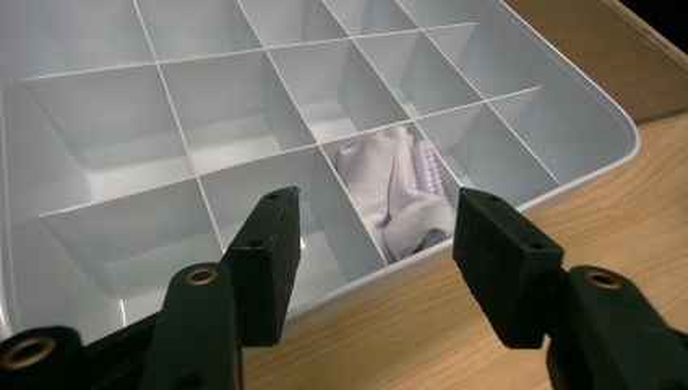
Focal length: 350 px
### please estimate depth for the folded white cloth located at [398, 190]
245 mm

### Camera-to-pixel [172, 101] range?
250 mm

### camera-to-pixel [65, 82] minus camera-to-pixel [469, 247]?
111 mm

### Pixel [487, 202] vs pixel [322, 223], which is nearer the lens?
pixel [487, 202]

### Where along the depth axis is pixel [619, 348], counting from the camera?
52 mm

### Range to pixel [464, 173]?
316 mm

